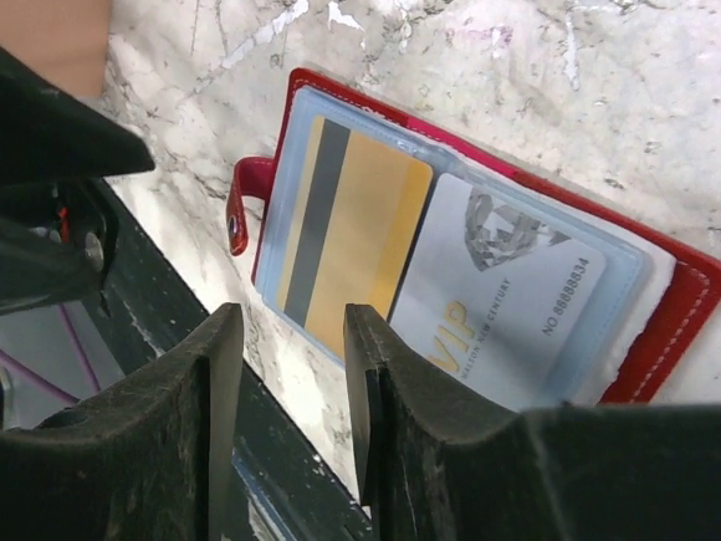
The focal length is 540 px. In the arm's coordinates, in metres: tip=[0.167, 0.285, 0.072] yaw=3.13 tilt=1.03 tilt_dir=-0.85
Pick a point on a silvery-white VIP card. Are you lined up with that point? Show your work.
Silvery-white VIP card: pixel (500, 280)
Spot straight below the gripper: (407, 281)
Error right in the picture ≈ 0.034 m
Error up in the picture ≈ 0.006 m
Picture right, in the arm's axes = (cos(yaw), sin(yaw)) = (cos(3.13), sin(3.13)) = (-1.000, 0.012)
Picture up, in the arm's axes = (-sin(yaw), cos(yaw)) = (-0.012, -1.000)
Move = error right * picture right + error up * picture up = 0.034 * (-1.000, 0.012) + 0.006 * (-0.012, -1.000) = (-0.034, -0.006) m
Target = tip + move = (0.167, 0.285) + (-0.034, -0.006) = (0.133, 0.279) m
Distance to move = sqrt((-0.034)^2 + (-0.006)^2) = 0.035 m
Lined up (within 0.02 m)? 0.035 >= 0.02, so no
